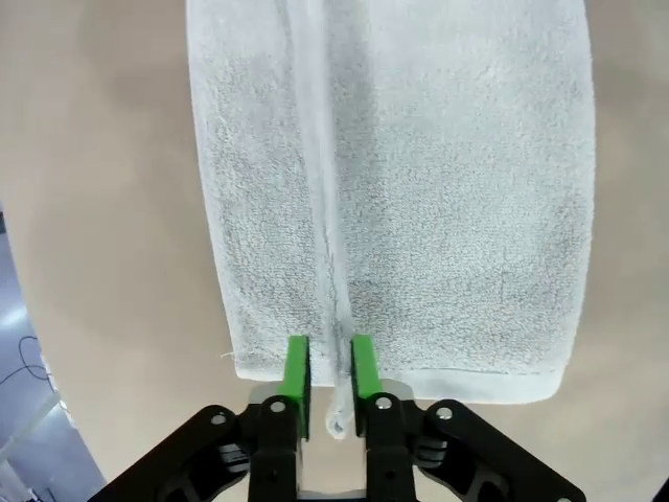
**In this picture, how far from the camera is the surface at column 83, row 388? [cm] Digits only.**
24.4

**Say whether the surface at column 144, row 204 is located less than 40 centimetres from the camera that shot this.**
Yes

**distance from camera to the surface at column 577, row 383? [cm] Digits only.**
19.7

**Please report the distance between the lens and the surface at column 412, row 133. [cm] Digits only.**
16.2

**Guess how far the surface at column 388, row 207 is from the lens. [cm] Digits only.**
17.4

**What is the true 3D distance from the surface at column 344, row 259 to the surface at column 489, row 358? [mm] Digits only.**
100

